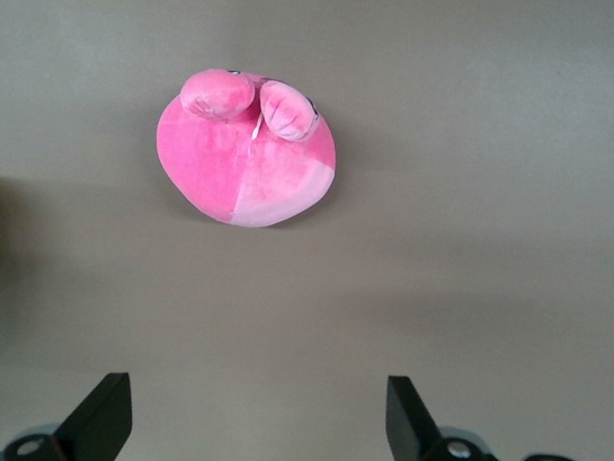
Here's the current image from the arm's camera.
pixel (x=359, y=398) z distance from camera: 60.1 cm
sensor-to-pixel (x=595, y=286) distance: 57.4 cm
camera range to pixel (x=270, y=265): 55.5 cm
